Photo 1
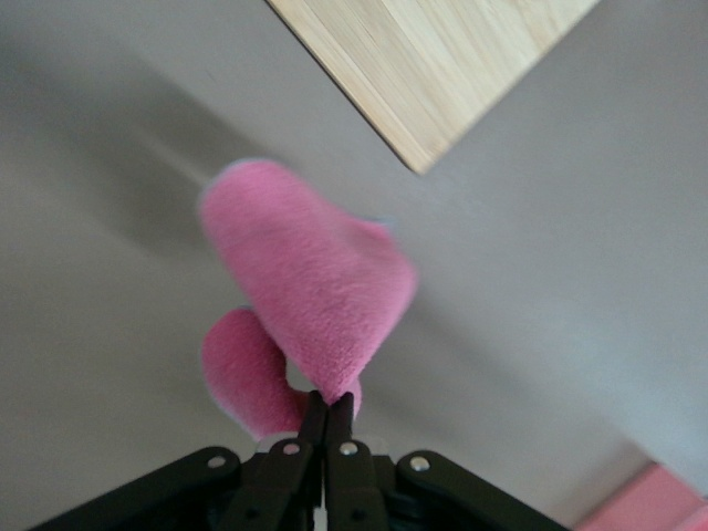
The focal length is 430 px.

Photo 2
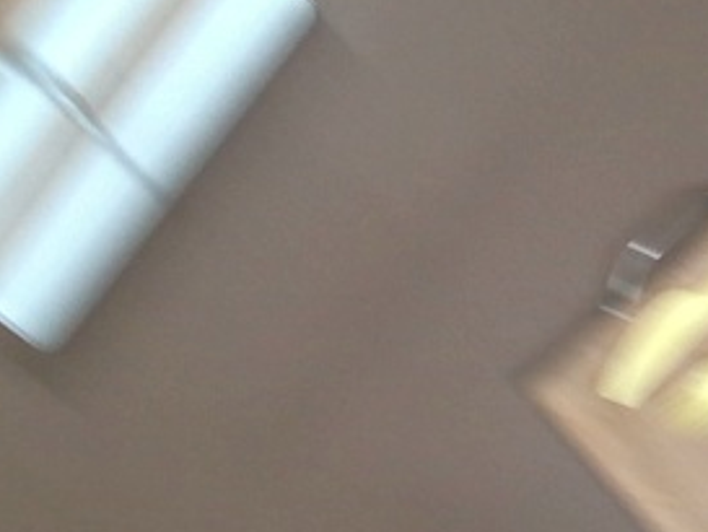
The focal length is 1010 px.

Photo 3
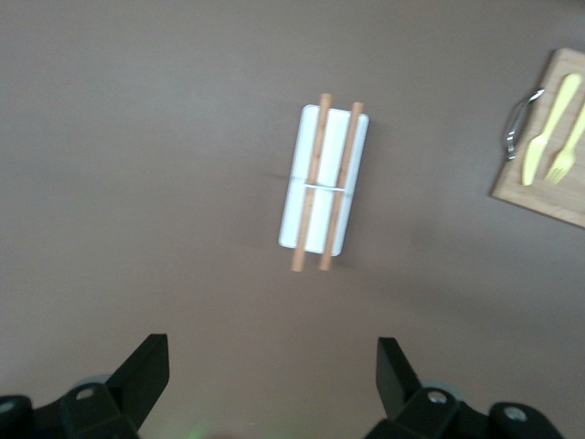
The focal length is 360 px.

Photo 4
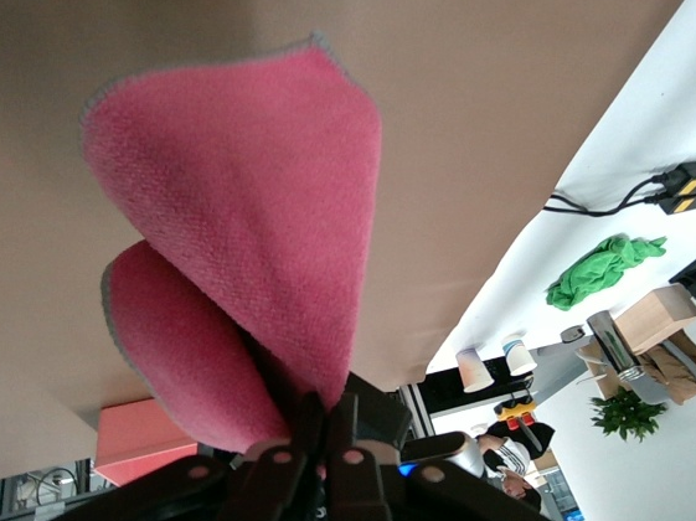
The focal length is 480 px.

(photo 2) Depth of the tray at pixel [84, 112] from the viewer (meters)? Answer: 0.556
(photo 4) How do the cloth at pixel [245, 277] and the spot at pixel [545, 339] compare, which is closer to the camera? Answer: cloth at pixel [245, 277]
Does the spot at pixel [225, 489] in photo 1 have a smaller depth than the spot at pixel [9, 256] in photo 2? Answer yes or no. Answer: Yes
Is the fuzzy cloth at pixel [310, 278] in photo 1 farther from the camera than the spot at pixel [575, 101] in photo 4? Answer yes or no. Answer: No
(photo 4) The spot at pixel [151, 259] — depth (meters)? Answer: 0.177
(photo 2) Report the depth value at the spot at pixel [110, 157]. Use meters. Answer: 0.558
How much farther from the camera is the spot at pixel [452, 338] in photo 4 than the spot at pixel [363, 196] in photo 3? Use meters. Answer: 0.478
